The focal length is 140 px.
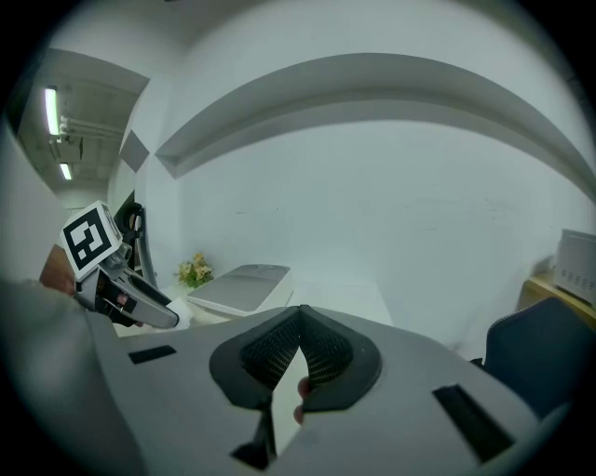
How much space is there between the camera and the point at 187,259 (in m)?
0.740

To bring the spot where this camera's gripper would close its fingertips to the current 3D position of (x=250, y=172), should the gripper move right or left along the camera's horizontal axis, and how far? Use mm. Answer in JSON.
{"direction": "left", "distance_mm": 184}

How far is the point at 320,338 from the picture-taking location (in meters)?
0.077

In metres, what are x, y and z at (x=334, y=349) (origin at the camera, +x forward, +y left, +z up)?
(0.066, -0.020, -0.063)

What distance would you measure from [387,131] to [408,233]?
1.105ft

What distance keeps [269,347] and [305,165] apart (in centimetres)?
49.0

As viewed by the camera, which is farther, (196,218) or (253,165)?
(196,218)

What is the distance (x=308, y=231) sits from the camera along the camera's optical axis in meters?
0.476

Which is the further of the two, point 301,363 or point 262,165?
point 262,165

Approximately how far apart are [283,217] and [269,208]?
2.57 inches

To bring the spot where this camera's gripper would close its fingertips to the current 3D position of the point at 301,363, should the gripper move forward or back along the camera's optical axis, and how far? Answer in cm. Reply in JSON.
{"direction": "forward", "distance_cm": 8.2}

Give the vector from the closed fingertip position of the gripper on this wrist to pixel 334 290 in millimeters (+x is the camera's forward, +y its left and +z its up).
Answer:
(330, -124, -120)

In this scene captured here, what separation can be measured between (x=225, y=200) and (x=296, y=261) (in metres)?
0.411

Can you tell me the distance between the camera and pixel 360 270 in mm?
438

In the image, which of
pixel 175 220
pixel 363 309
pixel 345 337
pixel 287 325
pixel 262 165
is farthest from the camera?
pixel 175 220

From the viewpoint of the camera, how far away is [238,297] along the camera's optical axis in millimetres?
272

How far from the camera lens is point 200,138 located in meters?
0.549

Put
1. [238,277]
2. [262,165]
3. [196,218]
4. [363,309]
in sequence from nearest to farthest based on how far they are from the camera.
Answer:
[363,309] → [238,277] → [262,165] → [196,218]

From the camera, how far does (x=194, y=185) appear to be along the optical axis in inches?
24.98

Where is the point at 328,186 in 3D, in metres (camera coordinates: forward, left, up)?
(0.434, -0.094, 0.166)

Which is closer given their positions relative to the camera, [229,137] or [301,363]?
[301,363]

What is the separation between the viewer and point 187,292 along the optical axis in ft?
1.421

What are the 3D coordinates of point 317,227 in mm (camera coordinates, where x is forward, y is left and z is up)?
(465, -60, 35)

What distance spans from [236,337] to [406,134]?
602mm

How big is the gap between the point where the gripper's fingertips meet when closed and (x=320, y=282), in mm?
404

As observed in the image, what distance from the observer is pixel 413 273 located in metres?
0.383

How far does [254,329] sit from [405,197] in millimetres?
491
